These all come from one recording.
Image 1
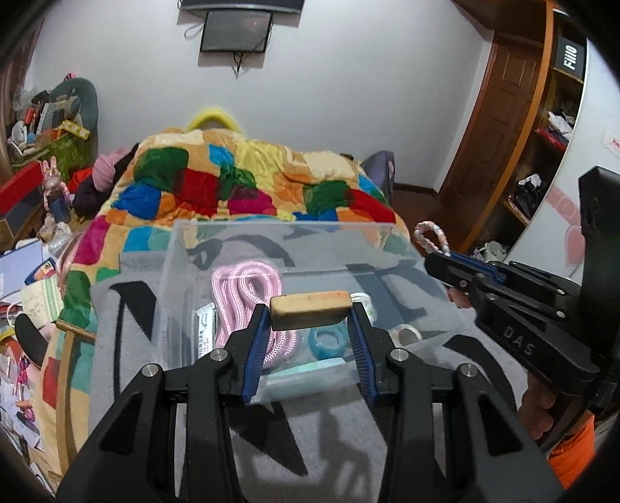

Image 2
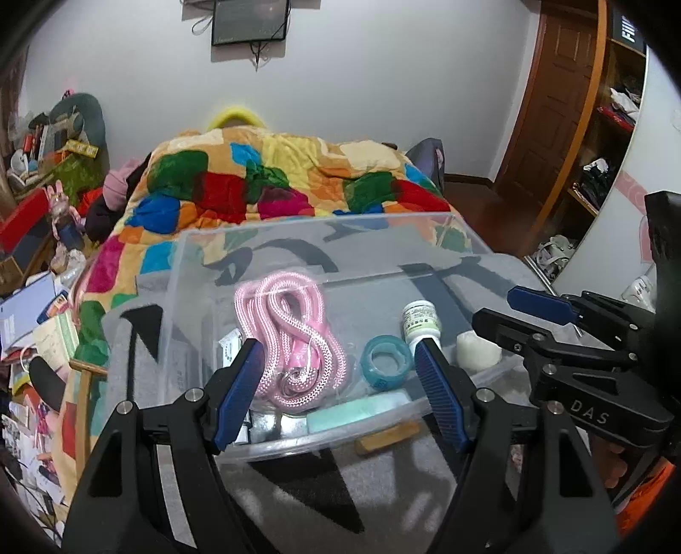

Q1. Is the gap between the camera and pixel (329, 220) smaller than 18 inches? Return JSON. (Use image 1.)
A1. {"estimate": false}

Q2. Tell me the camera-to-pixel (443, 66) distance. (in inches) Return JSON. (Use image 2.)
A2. {"estimate_in": 49.3}

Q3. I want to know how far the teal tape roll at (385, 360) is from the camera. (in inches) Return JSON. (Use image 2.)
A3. {"estimate_in": 7.7}

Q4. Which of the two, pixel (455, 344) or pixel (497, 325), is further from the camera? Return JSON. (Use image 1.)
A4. {"estimate": "pixel (455, 344)"}

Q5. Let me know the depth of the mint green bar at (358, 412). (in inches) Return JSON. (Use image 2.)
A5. {"estimate_in": 6.0}

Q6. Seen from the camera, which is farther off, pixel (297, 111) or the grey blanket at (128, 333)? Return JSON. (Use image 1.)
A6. {"estimate": "pixel (297, 111)"}

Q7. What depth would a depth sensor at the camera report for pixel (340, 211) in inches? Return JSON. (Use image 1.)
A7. {"estimate_in": 26.1}

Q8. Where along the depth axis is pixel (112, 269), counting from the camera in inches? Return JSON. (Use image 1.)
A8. {"estimate_in": 13.5}

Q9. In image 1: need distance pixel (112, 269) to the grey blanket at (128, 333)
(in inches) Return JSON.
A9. {"estimate_in": 10.5}

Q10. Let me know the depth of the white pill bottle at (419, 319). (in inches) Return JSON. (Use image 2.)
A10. {"estimate_in": 7.9}

